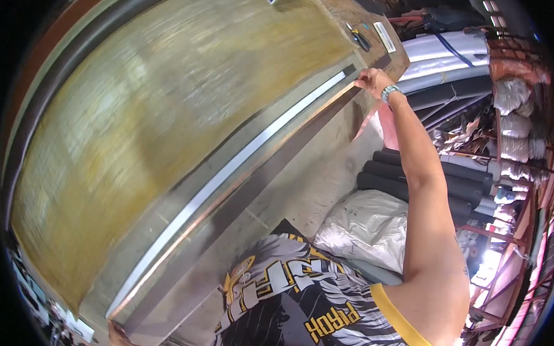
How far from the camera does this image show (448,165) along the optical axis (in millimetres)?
1151

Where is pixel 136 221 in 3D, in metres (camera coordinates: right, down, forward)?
(-0.336, 0.109, 0.344)

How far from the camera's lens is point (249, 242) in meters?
0.479

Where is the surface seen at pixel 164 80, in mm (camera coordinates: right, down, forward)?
(-269, -222, 347)

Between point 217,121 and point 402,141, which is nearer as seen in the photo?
point 402,141

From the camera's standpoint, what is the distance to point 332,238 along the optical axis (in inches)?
56.43

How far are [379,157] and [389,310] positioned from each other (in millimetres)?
1947

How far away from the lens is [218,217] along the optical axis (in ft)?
1.457

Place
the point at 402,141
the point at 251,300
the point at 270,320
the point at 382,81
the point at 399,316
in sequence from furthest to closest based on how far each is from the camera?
the point at 382,81 → the point at 402,141 → the point at 251,300 → the point at 270,320 → the point at 399,316

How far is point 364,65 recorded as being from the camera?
1.945 feet

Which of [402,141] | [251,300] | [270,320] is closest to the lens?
[270,320]

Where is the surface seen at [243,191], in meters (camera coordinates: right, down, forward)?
(-0.084, 0.045, 0.466)

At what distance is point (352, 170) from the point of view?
5.793 feet

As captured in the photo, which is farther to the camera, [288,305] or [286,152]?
[286,152]

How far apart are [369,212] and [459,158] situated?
126.6 cm

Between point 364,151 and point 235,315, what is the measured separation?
1.975 metres

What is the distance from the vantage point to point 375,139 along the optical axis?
1.921m

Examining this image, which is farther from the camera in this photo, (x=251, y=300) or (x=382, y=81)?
(x=382, y=81)

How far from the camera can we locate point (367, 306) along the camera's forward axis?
15.6 cm

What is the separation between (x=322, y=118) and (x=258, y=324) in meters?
0.529

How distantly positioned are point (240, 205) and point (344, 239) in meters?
1.183

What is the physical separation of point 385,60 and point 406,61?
29.7cm

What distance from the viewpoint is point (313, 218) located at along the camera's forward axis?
1.594m
